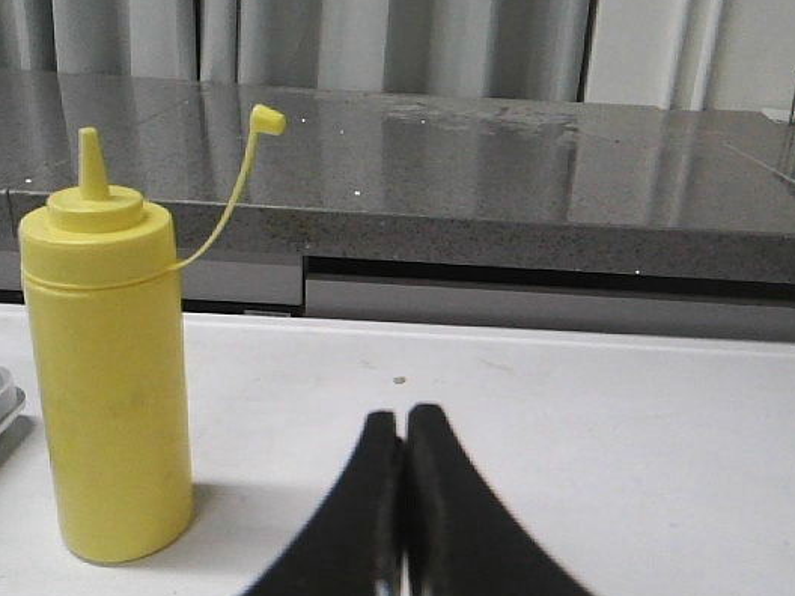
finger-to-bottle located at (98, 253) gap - 21.9 centimetres.
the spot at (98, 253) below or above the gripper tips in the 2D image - Above.
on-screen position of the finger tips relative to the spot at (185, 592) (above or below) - Above.
